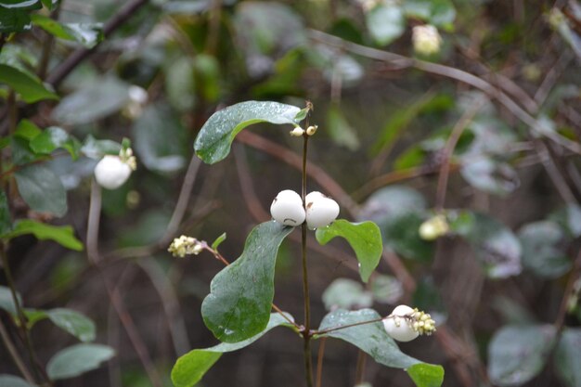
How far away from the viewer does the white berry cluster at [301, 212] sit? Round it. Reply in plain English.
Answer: The white berry cluster at [301, 212] is at a depth of 10in.
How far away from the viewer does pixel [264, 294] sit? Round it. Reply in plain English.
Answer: Pixel [264, 294] is at a depth of 10in.
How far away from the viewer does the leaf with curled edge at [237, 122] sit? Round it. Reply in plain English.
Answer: The leaf with curled edge at [237, 122] is at a depth of 10in.
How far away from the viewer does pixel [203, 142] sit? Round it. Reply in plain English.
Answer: Pixel [203, 142] is at a depth of 10in.
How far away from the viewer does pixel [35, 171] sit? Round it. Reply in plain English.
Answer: Pixel [35, 171] is at a depth of 12in.
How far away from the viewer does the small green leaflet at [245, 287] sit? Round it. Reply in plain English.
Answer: The small green leaflet at [245, 287] is at a depth of 10in.
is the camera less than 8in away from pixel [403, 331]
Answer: no
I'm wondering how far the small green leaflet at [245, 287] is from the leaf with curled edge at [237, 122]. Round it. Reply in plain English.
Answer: A straight line from the leaf with curled edge at [237, 122] to the small green leaflet at [245, 287] would be 2in long.
